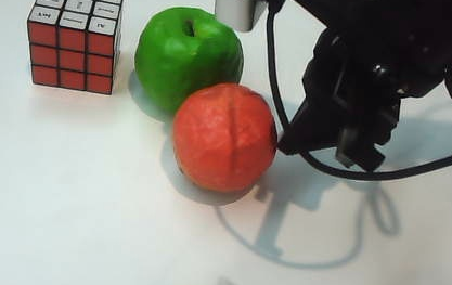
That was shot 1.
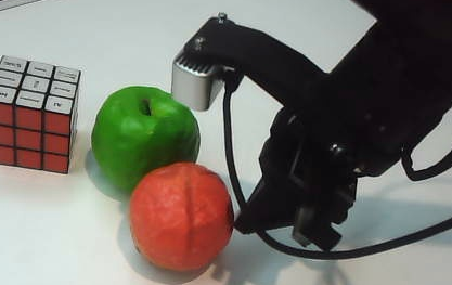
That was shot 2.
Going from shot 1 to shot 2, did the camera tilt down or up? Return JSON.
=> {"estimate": "up"}
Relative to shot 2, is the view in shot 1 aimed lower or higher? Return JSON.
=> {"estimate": "lower"}
